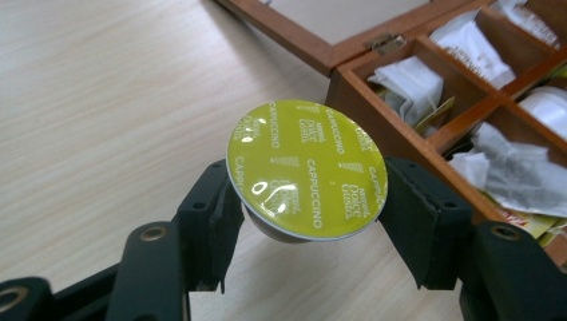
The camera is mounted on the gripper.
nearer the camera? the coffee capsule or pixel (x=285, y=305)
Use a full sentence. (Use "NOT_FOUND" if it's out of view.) Between pixel (x=285, y=305) and the coffee capsule, the nearer to the camera turns out to be the coffee capsule.
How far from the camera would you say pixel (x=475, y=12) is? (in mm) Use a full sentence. The camera sees pixel (x=475, y=12) at a depth of 200 millimeters.
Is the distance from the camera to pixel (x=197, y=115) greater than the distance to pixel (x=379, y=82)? Yes
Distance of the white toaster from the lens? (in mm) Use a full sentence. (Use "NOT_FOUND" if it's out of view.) NOT_FOUND
